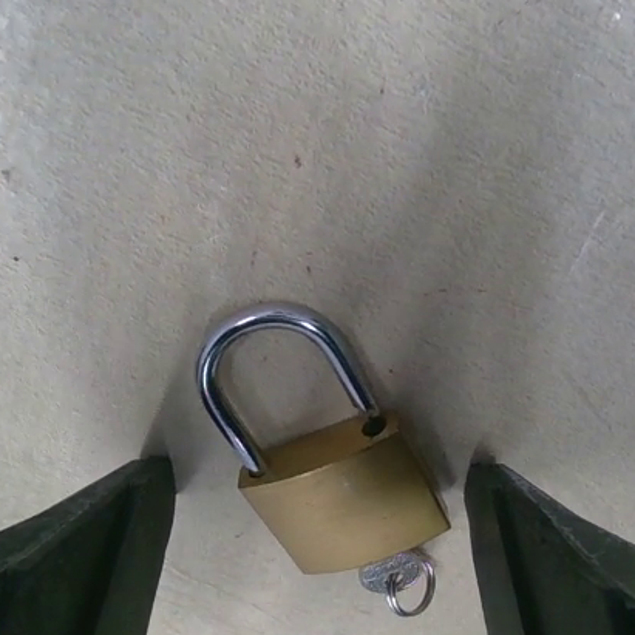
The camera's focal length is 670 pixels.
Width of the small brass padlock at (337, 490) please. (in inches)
1.4 in.
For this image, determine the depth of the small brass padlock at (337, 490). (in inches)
5.4 in.
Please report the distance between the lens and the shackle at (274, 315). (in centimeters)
12.5 cm.
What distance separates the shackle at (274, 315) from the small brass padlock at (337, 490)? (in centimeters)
3.9 cm.
